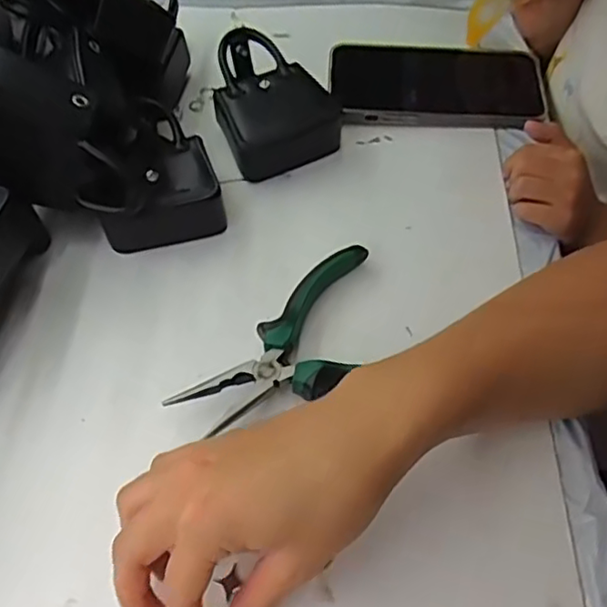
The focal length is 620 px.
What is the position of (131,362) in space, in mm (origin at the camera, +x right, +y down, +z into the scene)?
(-101, 36, 368)

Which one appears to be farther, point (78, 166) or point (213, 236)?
point (213, 236)

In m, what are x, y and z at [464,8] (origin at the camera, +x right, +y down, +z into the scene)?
(0.138, -0.248, 0.563)

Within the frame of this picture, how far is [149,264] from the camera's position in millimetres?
410

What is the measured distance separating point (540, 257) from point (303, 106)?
0.19 metres

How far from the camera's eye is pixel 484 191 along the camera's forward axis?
0.45m

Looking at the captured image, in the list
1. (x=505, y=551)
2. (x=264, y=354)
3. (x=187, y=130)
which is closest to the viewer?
(x=505, y=551)

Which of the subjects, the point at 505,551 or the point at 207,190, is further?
the point at 207,190

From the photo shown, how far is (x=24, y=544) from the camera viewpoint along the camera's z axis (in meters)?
0.31

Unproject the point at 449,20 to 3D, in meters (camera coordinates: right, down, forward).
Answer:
(0.123, -0.233, 0.550)

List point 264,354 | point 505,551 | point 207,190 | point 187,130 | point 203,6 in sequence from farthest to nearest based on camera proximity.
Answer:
1. point 203,6
2. point 187,130
3. point 207,190
4. point 264,354
5. point 505,551

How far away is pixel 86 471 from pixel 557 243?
323mm

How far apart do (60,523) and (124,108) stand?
249 millimetres

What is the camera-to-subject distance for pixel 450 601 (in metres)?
0.28

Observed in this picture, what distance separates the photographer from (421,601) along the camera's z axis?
286 millimetres

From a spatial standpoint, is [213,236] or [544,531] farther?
[213,236]

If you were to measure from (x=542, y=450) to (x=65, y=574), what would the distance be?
0.846 ft

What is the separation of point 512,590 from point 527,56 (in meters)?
0.41

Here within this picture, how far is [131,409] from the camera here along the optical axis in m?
0.35

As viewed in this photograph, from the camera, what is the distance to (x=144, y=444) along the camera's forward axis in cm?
33.4

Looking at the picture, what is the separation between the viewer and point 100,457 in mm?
332

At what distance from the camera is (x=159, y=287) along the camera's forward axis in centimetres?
39.9

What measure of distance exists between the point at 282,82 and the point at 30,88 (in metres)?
0.17
